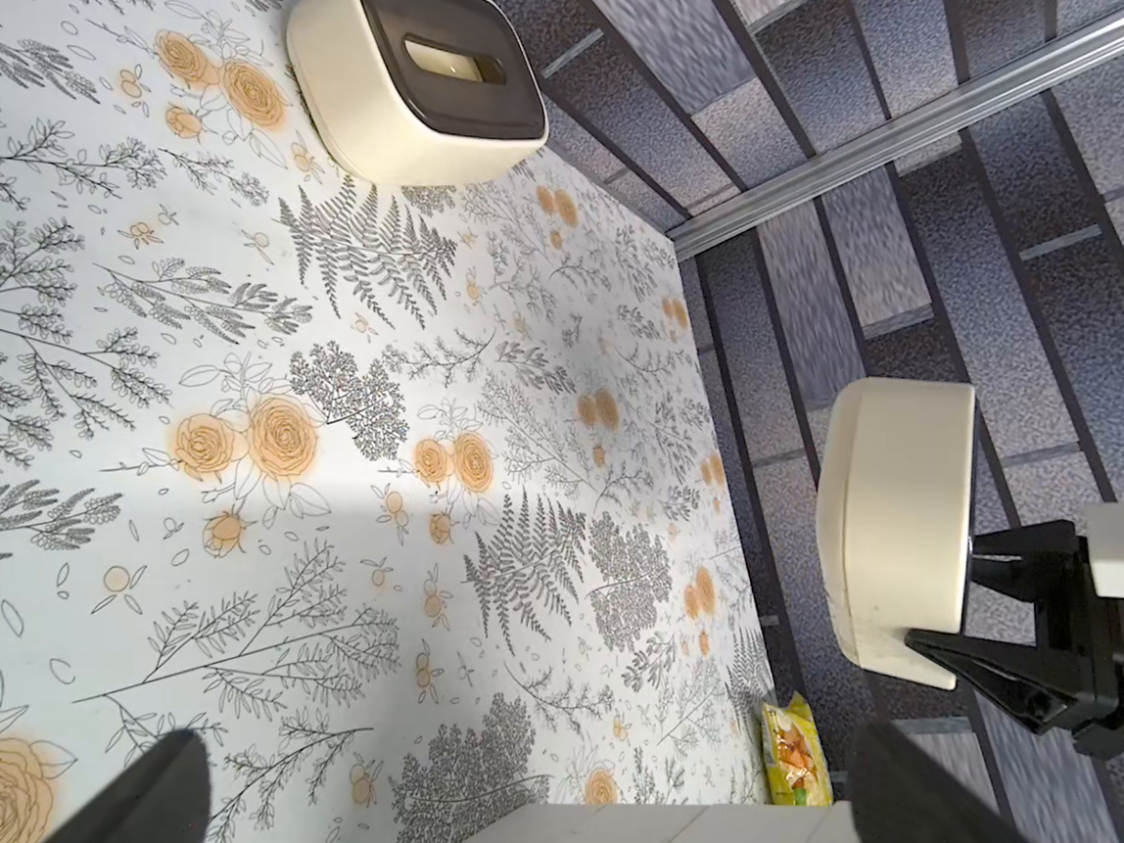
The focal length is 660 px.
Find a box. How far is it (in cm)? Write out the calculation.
Position in the image: (893, 530)
Edges: (883, 674), (904, 380)
Size in the image = sqrt((904 - 883)^2 + (674 - 380)^2) = 295 px
True size: about 16.7 cm
Depth = focal length * true size / size in the image = 660 * 16.7 / 295 = 37.4 cm
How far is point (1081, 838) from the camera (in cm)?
64.8
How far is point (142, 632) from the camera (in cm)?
26.2
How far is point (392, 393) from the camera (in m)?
0.41
